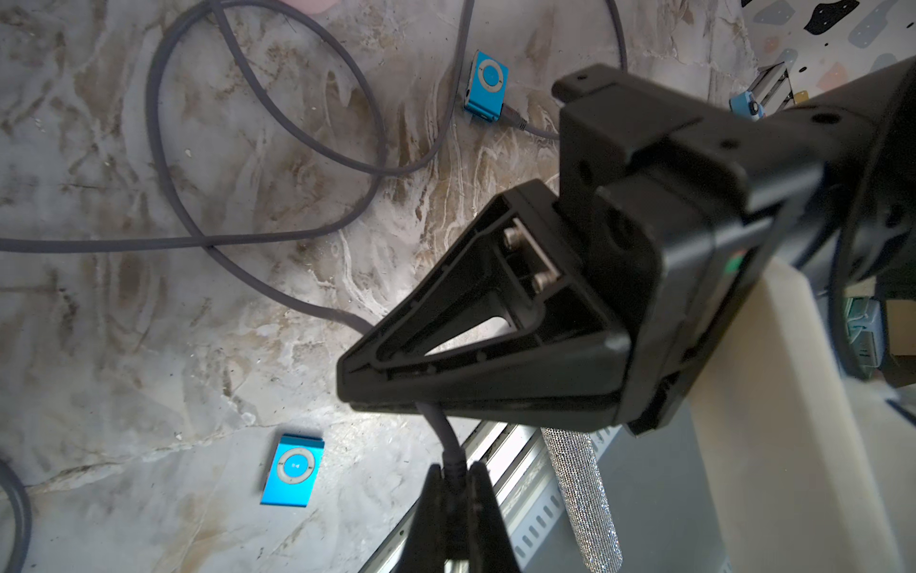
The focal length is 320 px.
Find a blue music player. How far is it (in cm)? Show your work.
Location: (297, 458)
Edge pixels: (272, 465), (315, 479)
Size in pixels = √((315 − 272)² + (479 − 465)²) = 45 px
True size ≈ 2.8 cm
Depth = focal length × true size ÷ size in pixels = 320 × 2.8 ÷ 45 = 19.9 cm
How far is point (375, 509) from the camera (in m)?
0.24
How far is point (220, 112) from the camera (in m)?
0.19
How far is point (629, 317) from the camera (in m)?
0.06
